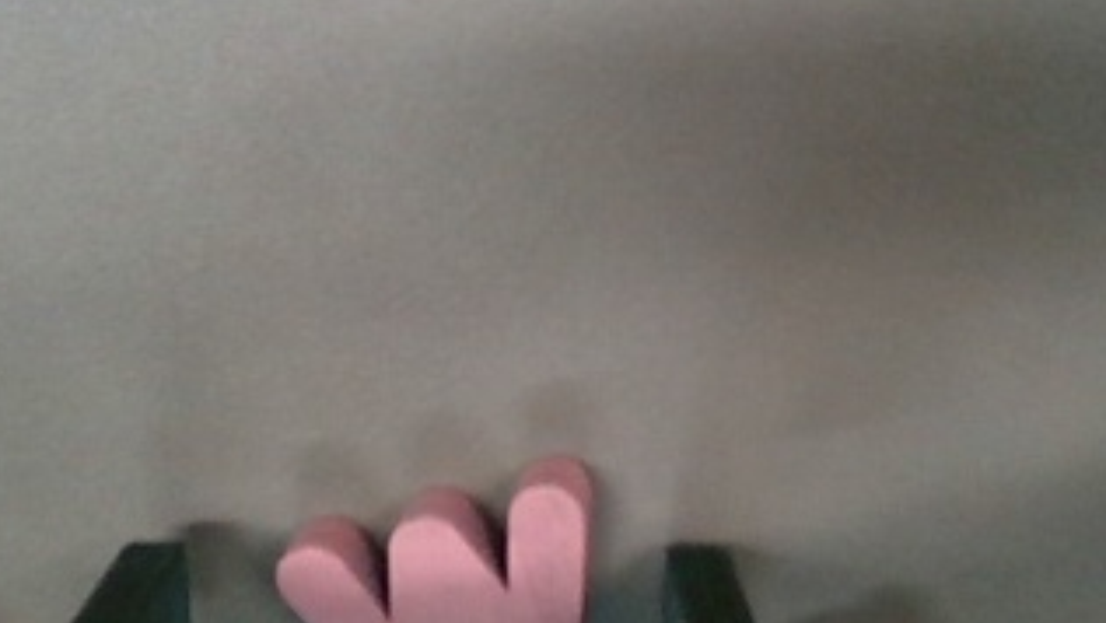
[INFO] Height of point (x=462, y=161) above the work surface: 0.0 centimetres
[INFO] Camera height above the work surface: 14.1 centimetres
